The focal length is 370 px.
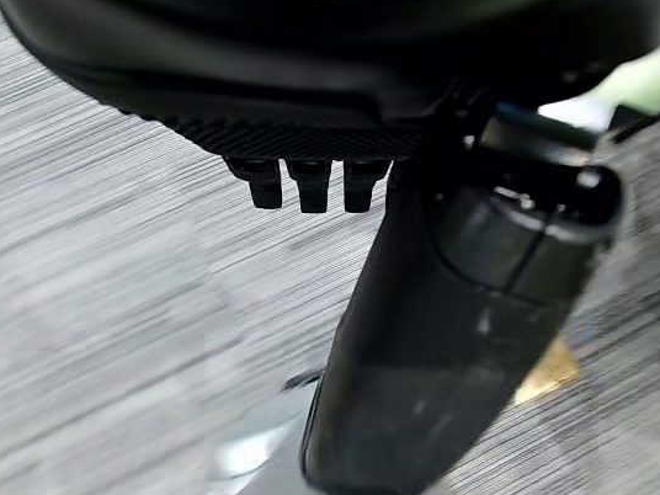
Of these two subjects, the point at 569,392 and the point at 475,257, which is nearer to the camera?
the point at 475,257

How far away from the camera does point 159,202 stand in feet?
2.153

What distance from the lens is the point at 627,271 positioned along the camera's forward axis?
637 mm

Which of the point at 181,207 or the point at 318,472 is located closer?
the point at 318,472

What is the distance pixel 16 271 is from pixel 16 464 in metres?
0.306

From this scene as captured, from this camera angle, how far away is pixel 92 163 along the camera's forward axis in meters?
0.669

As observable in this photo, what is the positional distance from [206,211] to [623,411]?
777mm

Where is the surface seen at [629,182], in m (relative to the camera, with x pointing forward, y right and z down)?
(0.669, 0.546, -0.117)

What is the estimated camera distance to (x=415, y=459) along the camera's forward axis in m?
0.071

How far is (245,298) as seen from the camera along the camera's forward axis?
0.624 metres

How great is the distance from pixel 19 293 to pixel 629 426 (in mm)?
1030

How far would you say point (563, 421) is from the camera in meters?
0.587

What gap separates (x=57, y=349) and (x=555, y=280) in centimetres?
75.0

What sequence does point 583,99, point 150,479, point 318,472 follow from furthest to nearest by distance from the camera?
point 150,479, point 318,472, point 583,99

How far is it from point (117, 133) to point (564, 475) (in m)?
0.945

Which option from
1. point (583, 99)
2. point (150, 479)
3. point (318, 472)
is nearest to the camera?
point (583, 99)

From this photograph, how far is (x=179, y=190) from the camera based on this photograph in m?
0.660

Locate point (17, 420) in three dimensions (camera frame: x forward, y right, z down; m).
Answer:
(0.591, -0.494, 0.275)

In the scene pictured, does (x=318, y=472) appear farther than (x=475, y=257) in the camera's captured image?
Yes

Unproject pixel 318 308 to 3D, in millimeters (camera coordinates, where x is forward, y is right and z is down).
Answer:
(620, -18, 103)

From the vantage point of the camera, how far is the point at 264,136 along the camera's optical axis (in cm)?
8.2

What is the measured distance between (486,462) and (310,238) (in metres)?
0.463

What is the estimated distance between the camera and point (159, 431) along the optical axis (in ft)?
1.925
